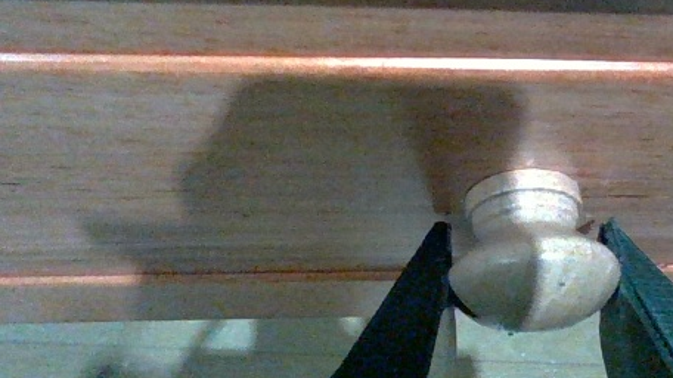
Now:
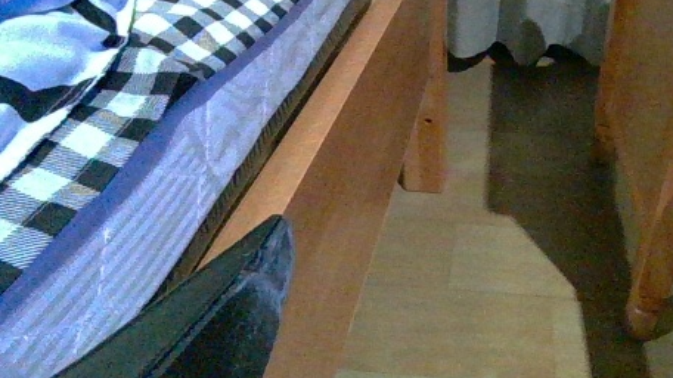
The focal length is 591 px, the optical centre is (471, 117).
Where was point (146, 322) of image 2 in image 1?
on the gripper
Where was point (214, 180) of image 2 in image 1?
out of view
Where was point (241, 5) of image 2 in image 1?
out of view
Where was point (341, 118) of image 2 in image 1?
out of view
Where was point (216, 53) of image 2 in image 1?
out of view
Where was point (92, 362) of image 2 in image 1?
on the gripper
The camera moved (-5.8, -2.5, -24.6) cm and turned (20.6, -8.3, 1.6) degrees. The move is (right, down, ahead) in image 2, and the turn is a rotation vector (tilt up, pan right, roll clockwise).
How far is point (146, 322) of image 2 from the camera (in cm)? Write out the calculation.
In image 1: it moves with the camera, so can't triangulate
Depth ≈ 7.2 cm
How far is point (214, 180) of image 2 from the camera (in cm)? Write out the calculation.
In image 1: out of view, so can't triangulate
Depth ≈ 24.9 cm
